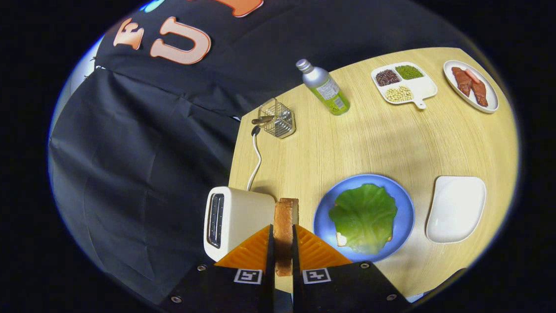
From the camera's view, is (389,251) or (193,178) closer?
(389,251)

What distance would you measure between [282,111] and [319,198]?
1.072 ft

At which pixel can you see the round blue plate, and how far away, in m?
(404, 218), 0.201 m

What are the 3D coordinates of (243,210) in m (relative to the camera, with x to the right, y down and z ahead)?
(-0.080, 0.140, 0.347)

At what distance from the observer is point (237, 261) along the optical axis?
0.079 meters

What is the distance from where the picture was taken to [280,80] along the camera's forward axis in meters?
0.687

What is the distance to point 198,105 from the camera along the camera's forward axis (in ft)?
2.949

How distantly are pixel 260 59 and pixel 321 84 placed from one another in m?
0.401

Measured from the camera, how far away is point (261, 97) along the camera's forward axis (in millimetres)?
858

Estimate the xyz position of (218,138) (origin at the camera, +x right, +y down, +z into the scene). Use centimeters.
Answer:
(-39.8, -13.6, 102.8)

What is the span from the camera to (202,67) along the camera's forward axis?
0.600 m

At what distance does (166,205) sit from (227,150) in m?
0.570

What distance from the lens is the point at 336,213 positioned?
296mm

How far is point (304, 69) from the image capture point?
28.3 cm

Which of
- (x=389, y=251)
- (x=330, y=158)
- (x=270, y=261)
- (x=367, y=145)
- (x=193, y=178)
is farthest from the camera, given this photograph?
(x=193, y=178)

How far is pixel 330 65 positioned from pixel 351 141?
0.391m

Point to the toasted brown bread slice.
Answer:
(284, 234)

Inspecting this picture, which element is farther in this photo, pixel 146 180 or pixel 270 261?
pixel 146 180

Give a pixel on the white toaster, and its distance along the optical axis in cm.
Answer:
(232, 221), 31.5 cm

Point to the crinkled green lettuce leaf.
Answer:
(364,217)

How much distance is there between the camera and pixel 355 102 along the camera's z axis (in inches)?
15.04
